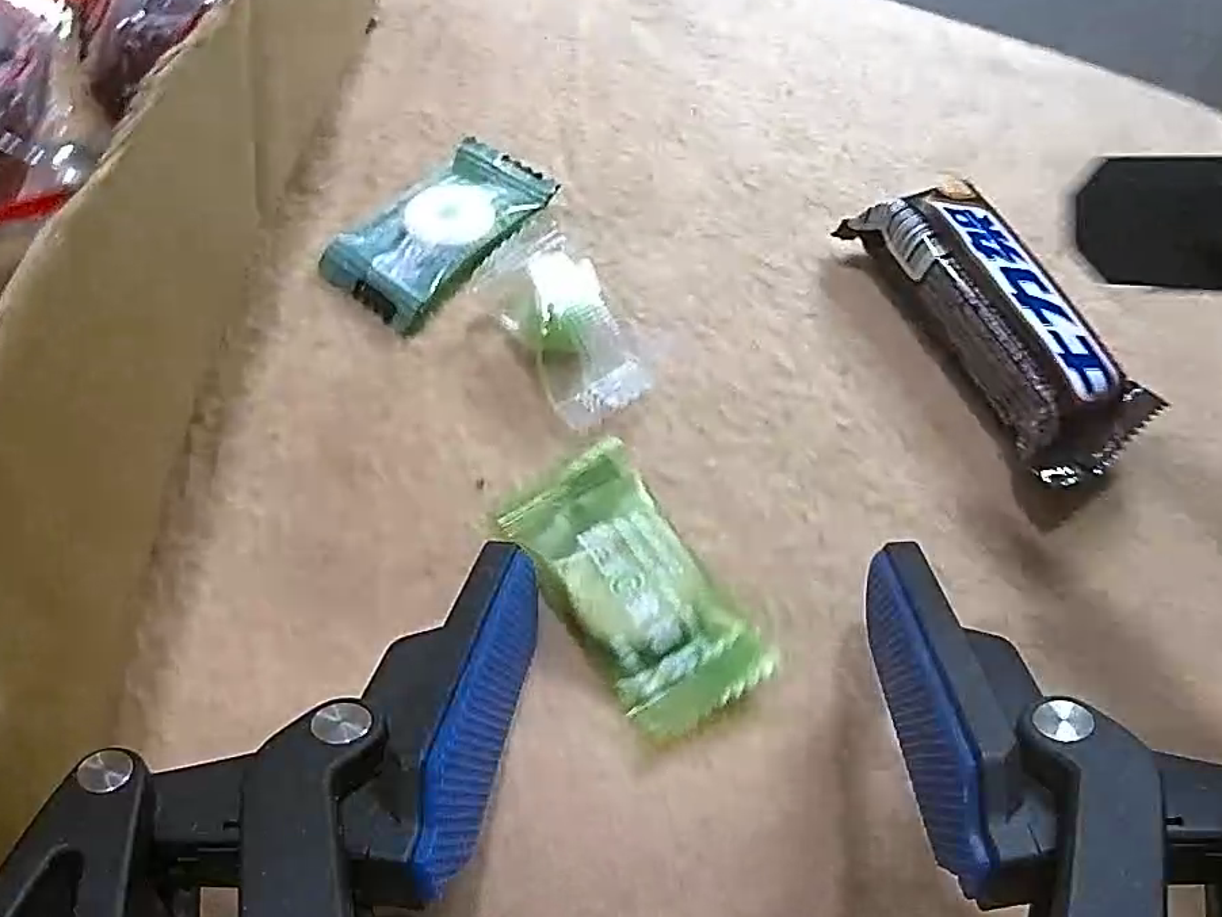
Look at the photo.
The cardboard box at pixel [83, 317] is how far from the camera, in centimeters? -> approximately 7.2 centimeters
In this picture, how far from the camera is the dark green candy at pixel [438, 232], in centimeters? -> approximately 15.5 centimeters
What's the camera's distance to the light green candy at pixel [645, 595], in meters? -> approximately 0.122 meters
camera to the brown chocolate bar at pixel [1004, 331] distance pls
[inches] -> approximately 6.3 inches
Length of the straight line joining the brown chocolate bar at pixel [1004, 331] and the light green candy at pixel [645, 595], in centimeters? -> approximately 8.9 centimeters
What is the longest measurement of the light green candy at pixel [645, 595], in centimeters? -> approximately 4.6 centimeters
